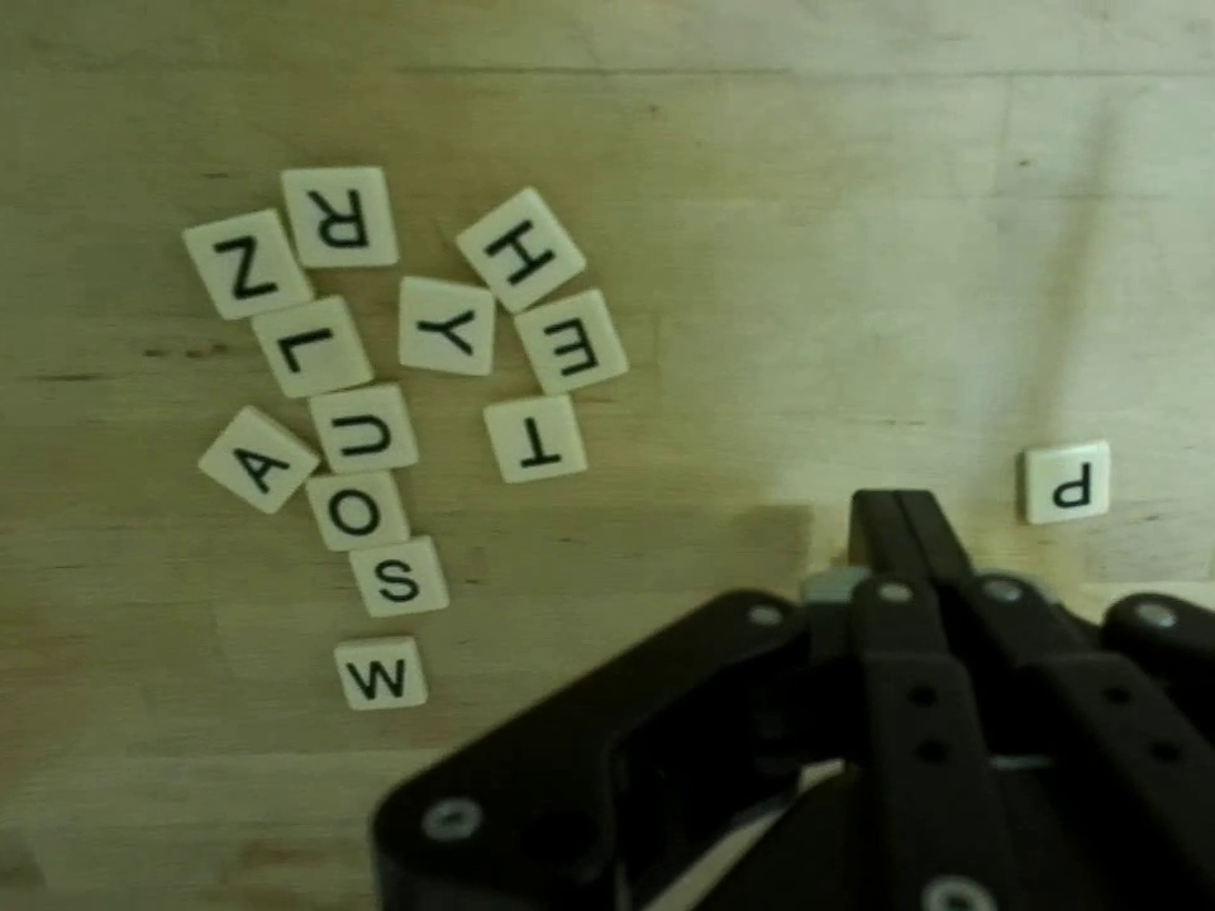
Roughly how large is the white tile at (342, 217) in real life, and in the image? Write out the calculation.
Physical size ≈ 1.9 cm
Endpoints: (290, 220), (392, 215)
Apparent size = √((392 − 290)² + (220 − 215)²) = 102 px
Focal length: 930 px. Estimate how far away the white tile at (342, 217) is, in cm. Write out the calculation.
Distance from the camera = focal length × physical size / apparent size = 930 × 1.9 / 102 = 17.3 cm
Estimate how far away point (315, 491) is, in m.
0.204
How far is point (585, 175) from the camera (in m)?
0.182
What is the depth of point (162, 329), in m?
0.190
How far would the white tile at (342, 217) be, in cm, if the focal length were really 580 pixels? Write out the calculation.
Distance from the camera = focal length × physical size / apparent size = 580 × 1.9 / 102 = 10.8 cm
